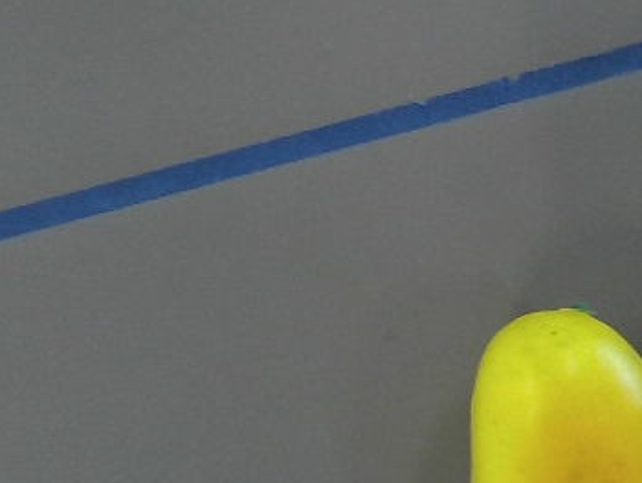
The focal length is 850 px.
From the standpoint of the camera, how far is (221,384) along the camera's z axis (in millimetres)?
297

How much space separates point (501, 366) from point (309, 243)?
0.276 feet

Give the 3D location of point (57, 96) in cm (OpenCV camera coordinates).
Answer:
(-9.1, -5.1, 30.6)

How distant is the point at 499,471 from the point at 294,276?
3.87 inches

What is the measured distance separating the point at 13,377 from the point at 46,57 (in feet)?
0.36

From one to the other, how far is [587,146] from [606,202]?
0.069ft

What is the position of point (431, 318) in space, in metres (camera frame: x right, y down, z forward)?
(0.038, 0.027, 0.292)

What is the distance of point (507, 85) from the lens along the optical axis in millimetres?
293

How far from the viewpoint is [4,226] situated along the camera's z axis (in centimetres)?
30.5

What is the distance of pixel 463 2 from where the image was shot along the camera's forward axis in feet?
0.97

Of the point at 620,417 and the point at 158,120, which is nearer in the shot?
the point at 620,417

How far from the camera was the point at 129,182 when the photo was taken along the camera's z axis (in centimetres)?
30.3

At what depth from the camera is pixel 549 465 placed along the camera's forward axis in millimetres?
233

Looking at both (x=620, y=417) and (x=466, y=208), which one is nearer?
(x=620, y=417)

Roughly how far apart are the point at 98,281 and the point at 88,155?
0.144ft

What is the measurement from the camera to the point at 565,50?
0.29 metres

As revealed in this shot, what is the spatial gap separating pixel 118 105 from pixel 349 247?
3.72 inches

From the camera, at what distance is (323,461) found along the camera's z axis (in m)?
0.29

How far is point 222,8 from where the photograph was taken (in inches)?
11.92

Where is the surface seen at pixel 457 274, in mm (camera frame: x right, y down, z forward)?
(47, 11, 292)

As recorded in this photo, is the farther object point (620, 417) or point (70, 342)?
point (70, 342)
